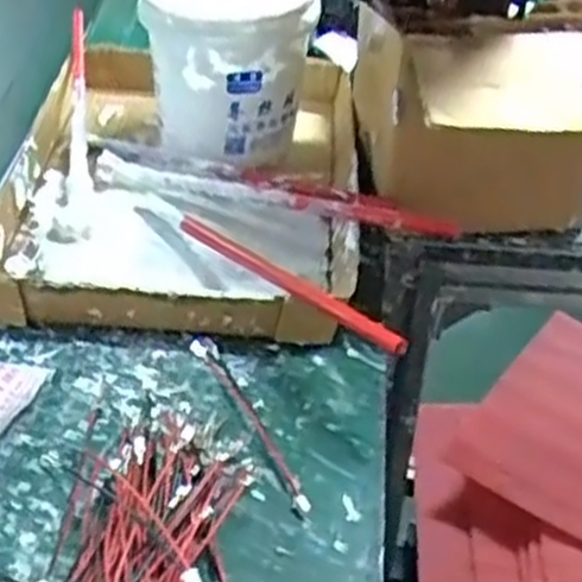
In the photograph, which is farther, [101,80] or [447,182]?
[101,80]

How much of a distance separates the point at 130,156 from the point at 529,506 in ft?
1.965

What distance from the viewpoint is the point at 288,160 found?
0.736 m

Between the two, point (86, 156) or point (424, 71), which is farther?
point (86, 156)

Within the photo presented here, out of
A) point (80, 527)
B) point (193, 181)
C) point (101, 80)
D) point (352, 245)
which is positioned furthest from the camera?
point (101, 80)

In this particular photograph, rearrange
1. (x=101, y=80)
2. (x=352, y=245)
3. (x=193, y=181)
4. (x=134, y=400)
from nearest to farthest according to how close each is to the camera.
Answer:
1. (x=134, y=400)
2. (x=352, y=245)
3. (x=193, y=181)
4. (x=101, y=80)

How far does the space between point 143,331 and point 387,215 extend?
16.8cm

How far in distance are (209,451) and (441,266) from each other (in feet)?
0.859

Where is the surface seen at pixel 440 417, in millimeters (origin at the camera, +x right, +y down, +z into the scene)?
(178, 153, 1110)

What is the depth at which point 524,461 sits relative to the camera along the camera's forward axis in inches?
41.30

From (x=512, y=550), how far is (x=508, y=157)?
59.3cm

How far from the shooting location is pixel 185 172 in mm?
667

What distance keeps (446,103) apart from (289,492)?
224 mm

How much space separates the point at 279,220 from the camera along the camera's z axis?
2.118ft

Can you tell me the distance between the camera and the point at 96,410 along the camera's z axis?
501 millimetres

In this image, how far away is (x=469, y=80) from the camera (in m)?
0.525

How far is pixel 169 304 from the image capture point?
53.7 cm

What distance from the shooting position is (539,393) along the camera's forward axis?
3.604 feet

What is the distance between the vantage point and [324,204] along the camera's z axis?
23.74 inches

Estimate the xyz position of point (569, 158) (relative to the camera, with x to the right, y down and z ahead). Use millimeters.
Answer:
(155, -73, 535)

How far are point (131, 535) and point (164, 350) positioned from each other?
15.8cm

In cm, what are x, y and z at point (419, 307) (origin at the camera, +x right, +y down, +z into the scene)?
(9.4, 1.2, 68.1)

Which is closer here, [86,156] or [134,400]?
[134,400]
